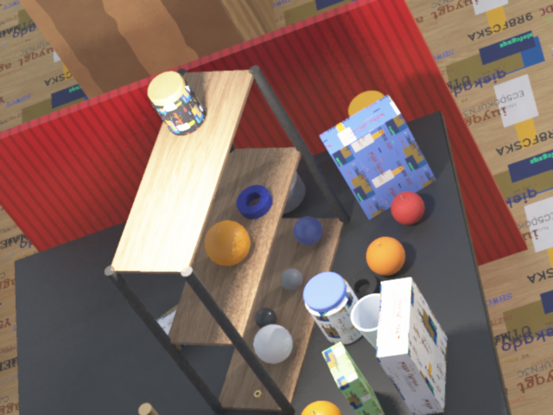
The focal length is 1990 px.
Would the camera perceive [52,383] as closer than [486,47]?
Yes

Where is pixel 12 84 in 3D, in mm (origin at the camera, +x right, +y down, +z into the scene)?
(-745, -347, 5608)

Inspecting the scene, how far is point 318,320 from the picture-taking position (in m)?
3.69

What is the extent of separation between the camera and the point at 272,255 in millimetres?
3928

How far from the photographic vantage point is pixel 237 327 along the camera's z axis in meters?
3.55

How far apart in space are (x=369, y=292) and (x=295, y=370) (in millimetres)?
204

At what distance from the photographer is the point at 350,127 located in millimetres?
3763

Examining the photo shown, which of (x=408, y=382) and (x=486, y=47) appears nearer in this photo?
(x=408, y=382)

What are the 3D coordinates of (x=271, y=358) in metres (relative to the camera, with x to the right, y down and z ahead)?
(-0.009, 0.282, 3.723)

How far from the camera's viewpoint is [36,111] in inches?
216.56

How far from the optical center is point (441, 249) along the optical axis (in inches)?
149.06

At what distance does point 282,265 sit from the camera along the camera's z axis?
3.90 metres

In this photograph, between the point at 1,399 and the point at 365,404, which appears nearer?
the point at 365,404

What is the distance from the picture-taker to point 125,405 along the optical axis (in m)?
3.86

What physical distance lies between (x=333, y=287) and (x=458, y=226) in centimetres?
29.9

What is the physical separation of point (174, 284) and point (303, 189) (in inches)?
12.62

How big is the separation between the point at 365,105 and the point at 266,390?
23.36 inches
